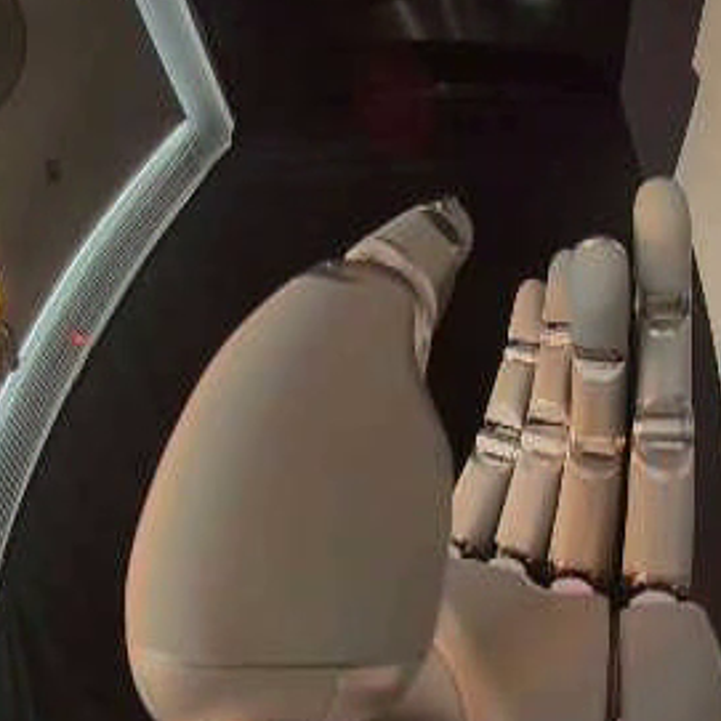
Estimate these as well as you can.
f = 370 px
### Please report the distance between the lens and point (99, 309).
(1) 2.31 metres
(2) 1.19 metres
2

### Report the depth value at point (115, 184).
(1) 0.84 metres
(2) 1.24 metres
2

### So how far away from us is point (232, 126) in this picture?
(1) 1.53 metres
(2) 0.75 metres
1

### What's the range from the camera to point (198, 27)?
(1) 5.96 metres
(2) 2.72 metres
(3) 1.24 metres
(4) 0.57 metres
3

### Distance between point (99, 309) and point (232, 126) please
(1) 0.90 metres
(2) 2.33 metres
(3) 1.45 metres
1

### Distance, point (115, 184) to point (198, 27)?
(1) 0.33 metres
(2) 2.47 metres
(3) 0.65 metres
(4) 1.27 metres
3

